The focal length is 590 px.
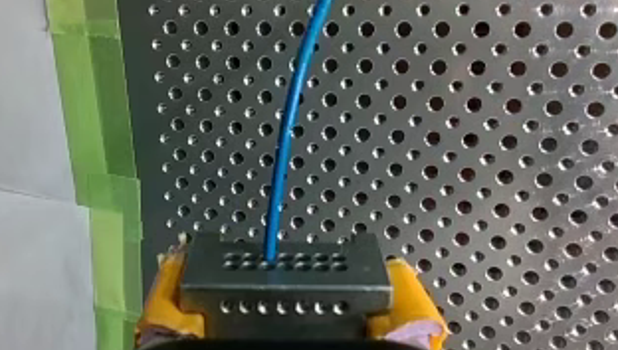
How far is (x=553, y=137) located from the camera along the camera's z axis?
13.00 inches

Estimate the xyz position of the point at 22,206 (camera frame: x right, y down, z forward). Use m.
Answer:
(-0.213, 0.024, 0.435)

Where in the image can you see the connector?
(282,271)

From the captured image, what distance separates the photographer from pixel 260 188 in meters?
0.381

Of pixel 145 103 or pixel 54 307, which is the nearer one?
pixel 145 103

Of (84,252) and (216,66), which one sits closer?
(216,66)

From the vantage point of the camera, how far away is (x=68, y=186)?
417 mm

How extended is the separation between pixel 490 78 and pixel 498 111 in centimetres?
1.9

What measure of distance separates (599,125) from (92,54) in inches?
11.89

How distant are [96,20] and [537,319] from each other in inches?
12.88

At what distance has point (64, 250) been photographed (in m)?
0.438

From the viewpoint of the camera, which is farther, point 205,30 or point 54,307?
point 54,307

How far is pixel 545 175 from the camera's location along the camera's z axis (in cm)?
34.0

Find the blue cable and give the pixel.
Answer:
[288, 121]

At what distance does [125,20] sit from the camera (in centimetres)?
36.9

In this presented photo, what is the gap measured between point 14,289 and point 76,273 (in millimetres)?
69

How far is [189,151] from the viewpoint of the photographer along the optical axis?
38.5 centimetres

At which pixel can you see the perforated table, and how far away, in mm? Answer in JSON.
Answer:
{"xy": [498, 135], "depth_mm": 336}

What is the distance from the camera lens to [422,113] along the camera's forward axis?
1.124 ft

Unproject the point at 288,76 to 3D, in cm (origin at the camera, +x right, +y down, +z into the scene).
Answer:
(-1.2, -5.9, 35.4)
